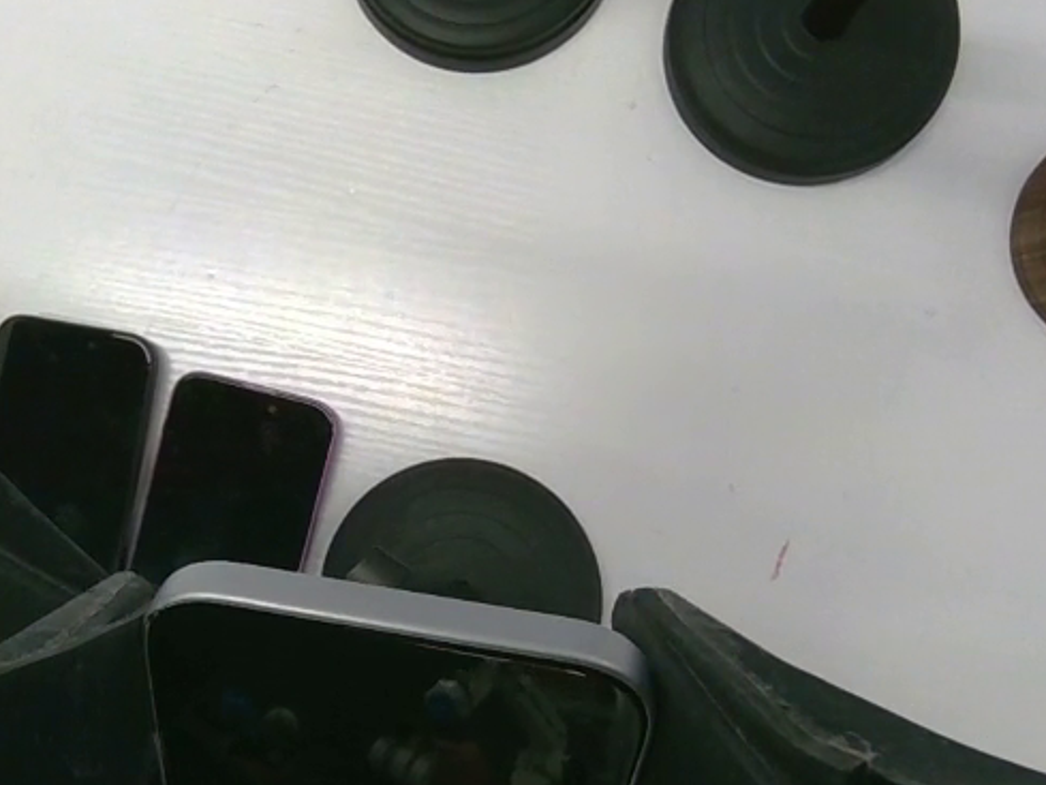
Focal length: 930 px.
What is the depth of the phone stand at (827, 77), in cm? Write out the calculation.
Real size ≈ 10.8 cm
Opposite edges: (668, 77), (950, 77)
Size in pixels = 950 - 668 = 282 px
Depth = focal length * real size / size in pixels = 930 * 10.8 / 282 = 35.6 cm
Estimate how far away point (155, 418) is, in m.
0.39
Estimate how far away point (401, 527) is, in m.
0.37
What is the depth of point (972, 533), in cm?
36.5
